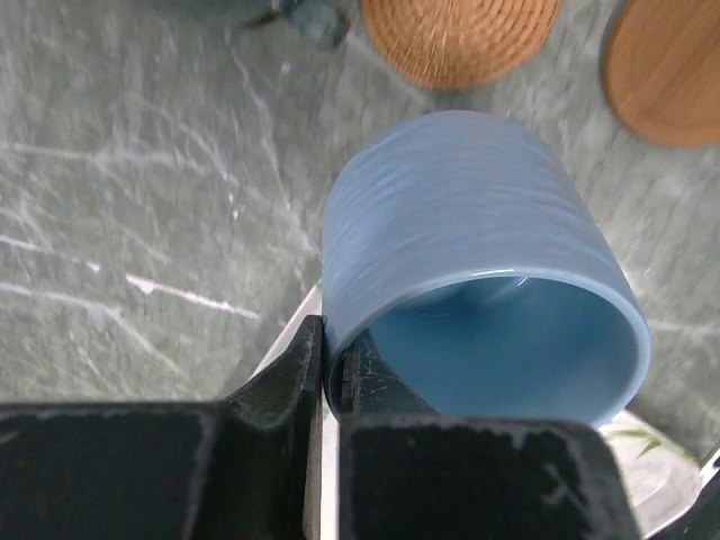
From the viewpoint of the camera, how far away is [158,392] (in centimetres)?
34.8

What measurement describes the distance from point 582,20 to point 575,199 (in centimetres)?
14.3

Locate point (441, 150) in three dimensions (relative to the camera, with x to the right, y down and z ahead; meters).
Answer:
(0.025, -0.038, 0.135)

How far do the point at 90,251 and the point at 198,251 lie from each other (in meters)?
0.081

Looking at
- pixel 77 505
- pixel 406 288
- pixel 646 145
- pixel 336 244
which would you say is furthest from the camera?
pixel 646 145

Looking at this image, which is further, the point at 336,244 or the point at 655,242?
the point at 655,242

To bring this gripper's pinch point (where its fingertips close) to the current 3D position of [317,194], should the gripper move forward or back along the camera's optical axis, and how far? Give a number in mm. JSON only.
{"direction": "forward", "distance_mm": 120}

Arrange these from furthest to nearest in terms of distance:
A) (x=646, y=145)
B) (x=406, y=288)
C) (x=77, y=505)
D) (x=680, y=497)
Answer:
(x=680, y=497)
(x=646, y=145)
(x=406, y=288)
(x=77, y=505)

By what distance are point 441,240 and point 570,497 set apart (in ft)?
0.269

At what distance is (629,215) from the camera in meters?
0.252

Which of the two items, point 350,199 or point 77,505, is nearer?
point 77,505

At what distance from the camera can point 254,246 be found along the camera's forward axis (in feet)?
0.946

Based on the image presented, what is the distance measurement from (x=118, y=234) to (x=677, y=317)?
0.367 metres

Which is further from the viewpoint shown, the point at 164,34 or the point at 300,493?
the point at 164,34

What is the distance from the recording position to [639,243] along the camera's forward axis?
25.7cm

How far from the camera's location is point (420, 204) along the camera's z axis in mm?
120

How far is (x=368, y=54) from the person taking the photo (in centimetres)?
23.6

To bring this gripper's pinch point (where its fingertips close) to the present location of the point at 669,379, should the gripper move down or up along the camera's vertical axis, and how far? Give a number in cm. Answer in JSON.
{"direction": "down", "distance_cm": 5.2}

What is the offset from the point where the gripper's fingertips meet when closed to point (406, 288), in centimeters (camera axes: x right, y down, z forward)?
(1.0, -1.5, -4.6)

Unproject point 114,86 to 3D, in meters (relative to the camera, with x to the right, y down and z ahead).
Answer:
(-0.145, -0.111, 0.259)

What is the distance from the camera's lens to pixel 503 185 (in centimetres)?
12.0

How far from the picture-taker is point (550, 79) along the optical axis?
0.754ft

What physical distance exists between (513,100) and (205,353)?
0.873ft

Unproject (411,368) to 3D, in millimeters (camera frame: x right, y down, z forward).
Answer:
(21, 38, 176)

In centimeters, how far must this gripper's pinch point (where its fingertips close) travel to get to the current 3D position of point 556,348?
7.1

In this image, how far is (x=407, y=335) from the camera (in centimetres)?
18.9

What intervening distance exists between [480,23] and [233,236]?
0.189 m
